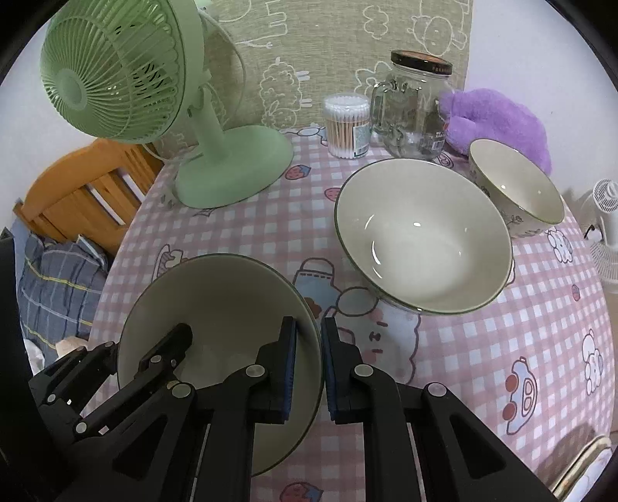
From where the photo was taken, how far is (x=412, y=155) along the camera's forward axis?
0.839 feet

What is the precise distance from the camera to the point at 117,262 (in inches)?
9.39

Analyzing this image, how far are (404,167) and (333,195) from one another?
0.311 ft

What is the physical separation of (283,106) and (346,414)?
1.263ft

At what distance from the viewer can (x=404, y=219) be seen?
18.0 centimetres

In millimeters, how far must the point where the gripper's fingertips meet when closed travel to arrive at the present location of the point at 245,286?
45

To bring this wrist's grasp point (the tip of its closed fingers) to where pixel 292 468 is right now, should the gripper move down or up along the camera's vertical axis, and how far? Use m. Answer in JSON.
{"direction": "down", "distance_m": 0.109}

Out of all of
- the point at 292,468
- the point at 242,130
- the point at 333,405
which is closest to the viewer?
the point at 333,405

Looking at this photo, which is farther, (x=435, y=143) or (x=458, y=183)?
(x=435, y=143)

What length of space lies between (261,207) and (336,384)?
0.21m

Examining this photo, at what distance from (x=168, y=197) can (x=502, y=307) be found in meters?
0.42

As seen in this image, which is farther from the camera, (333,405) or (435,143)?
(435,143)

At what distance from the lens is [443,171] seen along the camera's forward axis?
0.15 meters

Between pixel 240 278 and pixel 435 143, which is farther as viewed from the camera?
pixel 435 143

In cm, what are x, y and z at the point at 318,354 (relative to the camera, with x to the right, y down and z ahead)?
(0.5, 3.9, 9.8)

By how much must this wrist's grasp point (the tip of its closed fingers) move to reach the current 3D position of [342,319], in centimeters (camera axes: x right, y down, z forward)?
(2.6, 0.6, 4.9)

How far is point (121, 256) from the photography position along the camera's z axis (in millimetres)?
243

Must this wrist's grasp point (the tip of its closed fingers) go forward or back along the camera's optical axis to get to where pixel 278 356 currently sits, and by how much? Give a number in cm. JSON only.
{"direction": "back", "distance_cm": 4.3}

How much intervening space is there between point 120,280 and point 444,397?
1.044 feet

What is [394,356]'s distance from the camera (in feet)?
0.52

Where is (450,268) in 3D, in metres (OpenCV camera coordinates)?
(0.116, 0.003, 0.168)

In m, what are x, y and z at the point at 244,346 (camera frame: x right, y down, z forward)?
(-0.042, 0.054, 0.149)

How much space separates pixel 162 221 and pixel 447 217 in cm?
31.4

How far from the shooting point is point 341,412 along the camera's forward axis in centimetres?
6.4

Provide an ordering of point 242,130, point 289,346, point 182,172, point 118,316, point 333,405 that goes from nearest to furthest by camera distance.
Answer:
point 333,405, point 289,346, point 118,316, point 182,172, point 242,130

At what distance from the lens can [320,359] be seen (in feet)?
0.32

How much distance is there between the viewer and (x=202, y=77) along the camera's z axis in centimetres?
17.4
